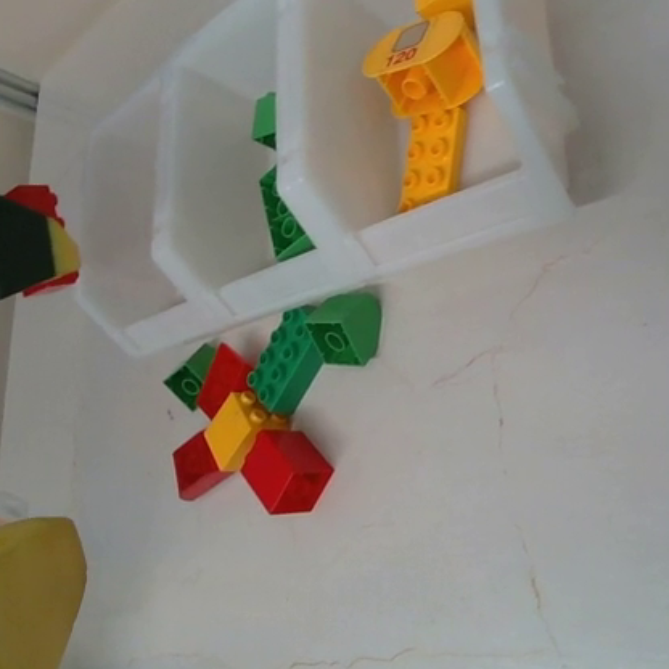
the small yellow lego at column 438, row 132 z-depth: 339 mm
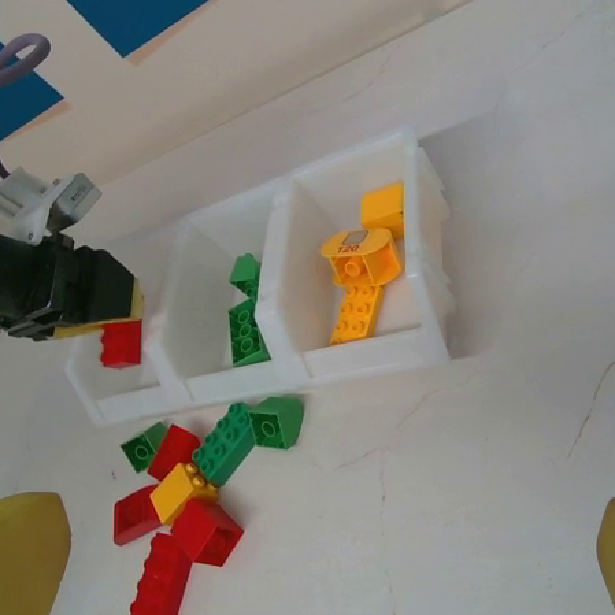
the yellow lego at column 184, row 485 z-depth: 427 mm
